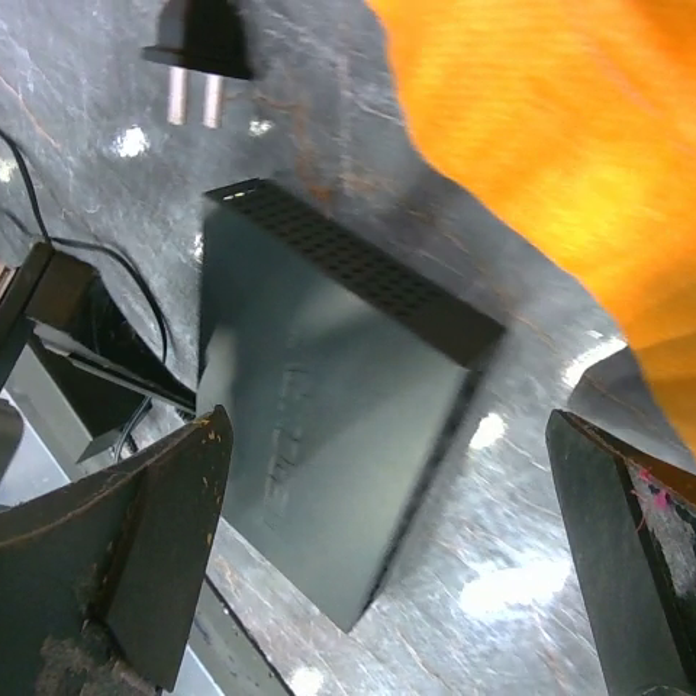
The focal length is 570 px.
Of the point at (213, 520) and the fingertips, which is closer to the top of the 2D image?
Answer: The fingertips.
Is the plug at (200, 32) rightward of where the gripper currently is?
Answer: No.
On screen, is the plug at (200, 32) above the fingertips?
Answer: Yes.
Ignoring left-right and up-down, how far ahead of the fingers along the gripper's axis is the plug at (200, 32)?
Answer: 9.1 cm.
